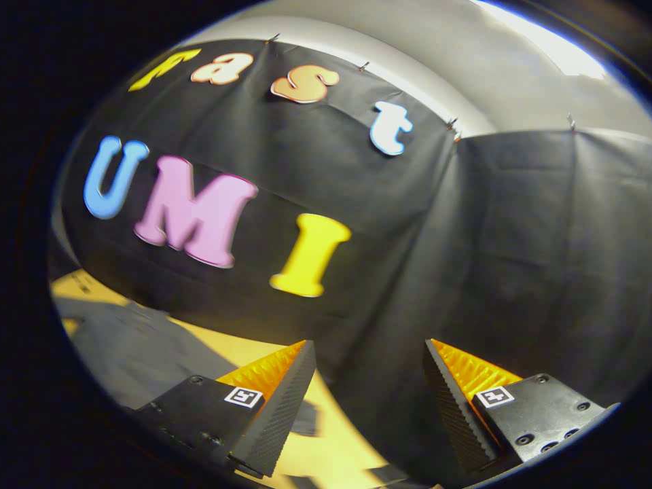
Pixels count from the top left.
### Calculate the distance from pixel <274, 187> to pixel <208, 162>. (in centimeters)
Approximately 25.6 cm.

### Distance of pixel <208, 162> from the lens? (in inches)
Approximately 23.2 in.

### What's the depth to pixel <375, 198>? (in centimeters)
Approximately 74.3 cm.

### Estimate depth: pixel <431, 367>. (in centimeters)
Approximately 9.8 cm.

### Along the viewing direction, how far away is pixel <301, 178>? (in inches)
Approximately 26.3 in.

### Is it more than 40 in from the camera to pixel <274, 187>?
No.

